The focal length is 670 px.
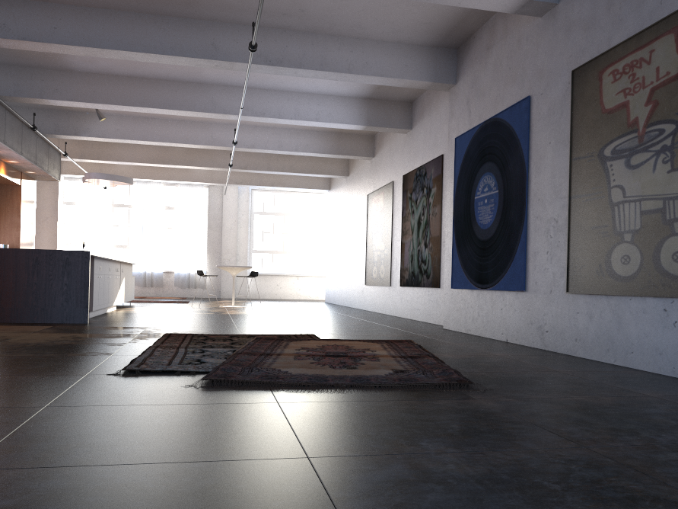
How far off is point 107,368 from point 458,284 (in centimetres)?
550

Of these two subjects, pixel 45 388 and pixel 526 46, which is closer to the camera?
pixel 45 388

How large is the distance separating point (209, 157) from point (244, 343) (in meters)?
11.7

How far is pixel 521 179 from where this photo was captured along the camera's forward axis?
7.35 metres

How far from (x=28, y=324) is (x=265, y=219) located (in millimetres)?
15192

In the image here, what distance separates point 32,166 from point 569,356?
1123 cm

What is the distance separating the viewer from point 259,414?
3.14m

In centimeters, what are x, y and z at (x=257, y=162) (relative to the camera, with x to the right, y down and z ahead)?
(-210, -237, 1770)

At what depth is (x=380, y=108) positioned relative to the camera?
40.5 feet

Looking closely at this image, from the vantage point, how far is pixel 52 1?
858cm

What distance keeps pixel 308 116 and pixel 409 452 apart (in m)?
10.2

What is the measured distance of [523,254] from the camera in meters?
7.24

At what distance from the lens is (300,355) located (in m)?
5.41

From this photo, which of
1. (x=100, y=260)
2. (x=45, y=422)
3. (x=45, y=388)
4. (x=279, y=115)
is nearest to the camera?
(x=45, y=422)

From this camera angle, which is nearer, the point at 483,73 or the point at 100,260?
the point at 483,73

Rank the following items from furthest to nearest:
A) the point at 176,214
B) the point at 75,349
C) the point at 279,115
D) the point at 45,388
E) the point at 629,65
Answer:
the point at 176,214
the point at 279,115
the point at 75,349
the point at 629,65
the point at 45,388

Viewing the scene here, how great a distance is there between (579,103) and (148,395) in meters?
4.69

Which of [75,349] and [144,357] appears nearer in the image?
[144,357]

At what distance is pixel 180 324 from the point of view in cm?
920

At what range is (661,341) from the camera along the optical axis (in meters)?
4.92

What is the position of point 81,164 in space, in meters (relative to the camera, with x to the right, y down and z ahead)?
(-7.27, -2.54, 19.64)

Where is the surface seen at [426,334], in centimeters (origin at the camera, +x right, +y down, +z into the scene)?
(111, 101, 848)

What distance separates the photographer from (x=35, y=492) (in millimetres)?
1966
